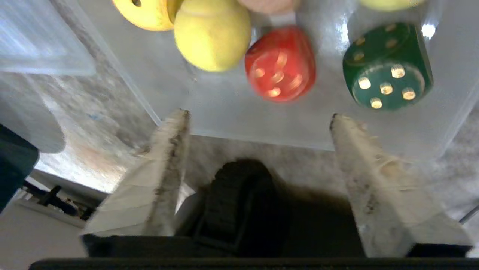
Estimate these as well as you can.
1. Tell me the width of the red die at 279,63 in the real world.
5.5 cm
